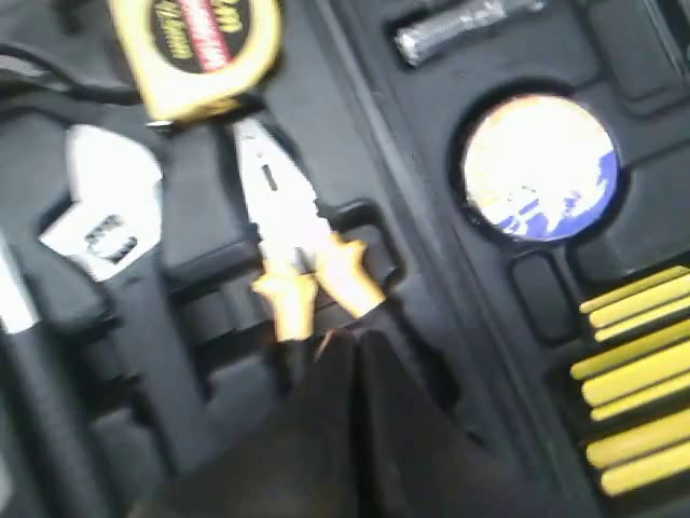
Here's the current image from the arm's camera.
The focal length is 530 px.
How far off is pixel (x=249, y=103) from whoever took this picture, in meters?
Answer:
approx. 0.207 meters
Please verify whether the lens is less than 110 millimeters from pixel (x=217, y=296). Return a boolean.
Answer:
false
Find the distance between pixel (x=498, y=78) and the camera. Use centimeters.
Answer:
approx. 19.8 centimeters
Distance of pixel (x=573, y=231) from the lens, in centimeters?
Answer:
approx. 19.0 centimeters
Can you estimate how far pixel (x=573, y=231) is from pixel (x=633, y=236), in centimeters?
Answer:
approx. 2.9 centimeters
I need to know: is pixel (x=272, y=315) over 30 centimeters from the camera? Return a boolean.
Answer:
false
